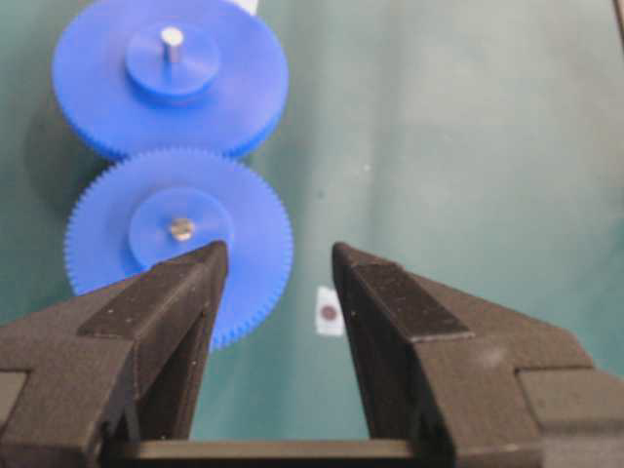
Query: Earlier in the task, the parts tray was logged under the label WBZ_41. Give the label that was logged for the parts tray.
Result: The parts tray was logged under the label WBZ_41.
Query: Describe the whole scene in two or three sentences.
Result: Two blue toothed wheels sit close together on a green surface, each with a raised round hub and a metal pin at its center. Dark gripper fingers reach in from the bottom of the view. A small white patch with a dark reddish dot lies on the surface between the finger tips.
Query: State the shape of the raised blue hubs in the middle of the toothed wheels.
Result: The raised hubs are round, like short cylinders.
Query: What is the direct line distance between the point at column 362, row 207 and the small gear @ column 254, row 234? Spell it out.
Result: twelve centimetres
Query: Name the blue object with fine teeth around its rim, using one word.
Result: Gear
